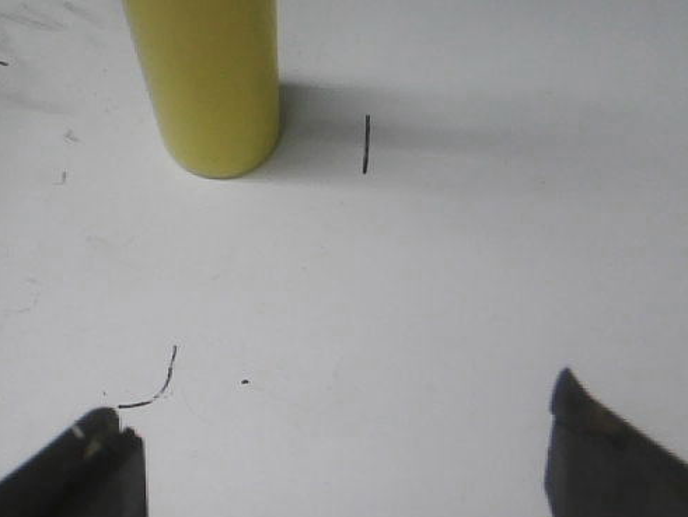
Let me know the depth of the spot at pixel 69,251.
The spot at pixel 69,251 sits about 13.1 in away.
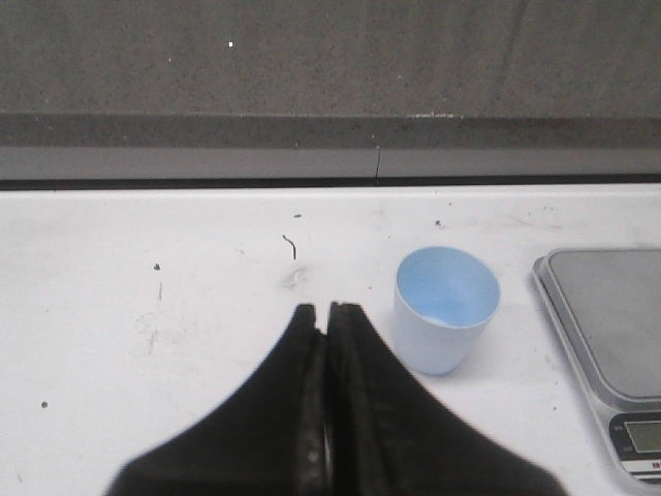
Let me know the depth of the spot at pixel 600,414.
The spot at pixel 600,414 sits about 14.3 in away.
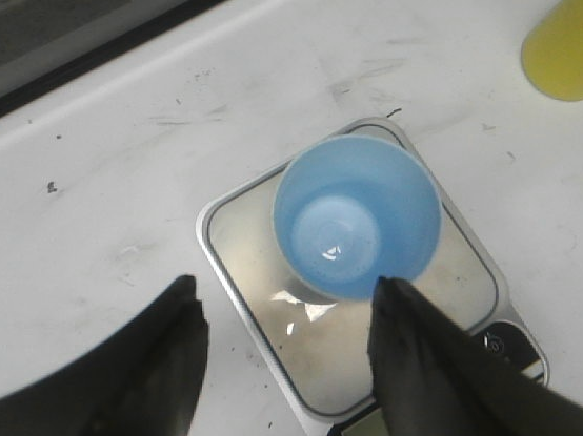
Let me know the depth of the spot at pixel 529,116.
The spot at pixel 529,116 sits about 14.4 in away.
